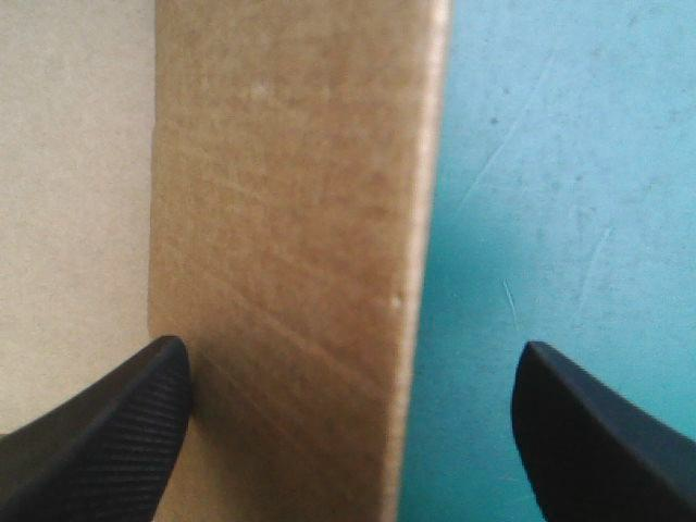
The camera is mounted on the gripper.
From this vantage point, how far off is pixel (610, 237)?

Approximately 16.8 centimetres.

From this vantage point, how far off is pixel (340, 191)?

Approximately 7.7 centimetres.

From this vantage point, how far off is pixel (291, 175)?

Approximately 8.9 centimetres.

